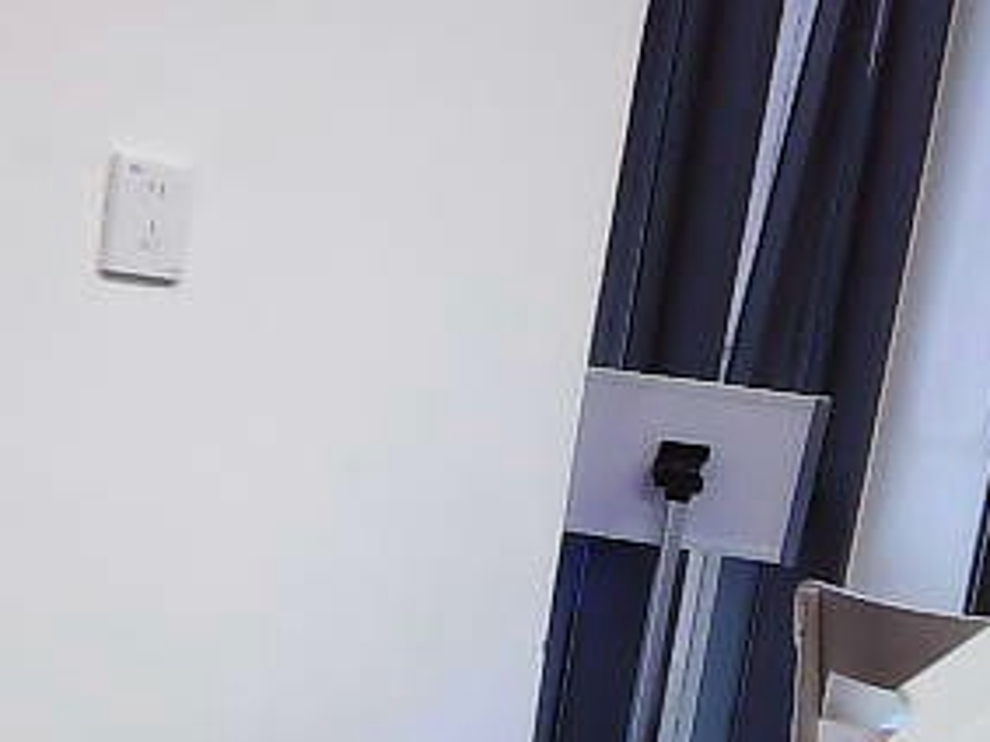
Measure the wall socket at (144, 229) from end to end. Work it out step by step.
Real span ≈ 9.2 cm
Edges: (138, 280), (153, 159)
Apparent span = √((153 - 138)² + (280 - 159)²) = 122 px
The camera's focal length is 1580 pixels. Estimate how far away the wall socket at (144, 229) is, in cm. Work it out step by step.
Distance from the camera = focal length × real span / apparent span = 1580 × 9.2 / 122 = 119.1 cm
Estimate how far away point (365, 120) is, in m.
1.41
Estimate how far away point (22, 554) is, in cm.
119.2
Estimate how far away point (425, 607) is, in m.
1.69
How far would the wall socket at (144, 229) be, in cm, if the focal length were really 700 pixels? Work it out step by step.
Distance from the camera = focal length × real span / apparent span = 700 × 9.2 / 122 = 52.8 cm
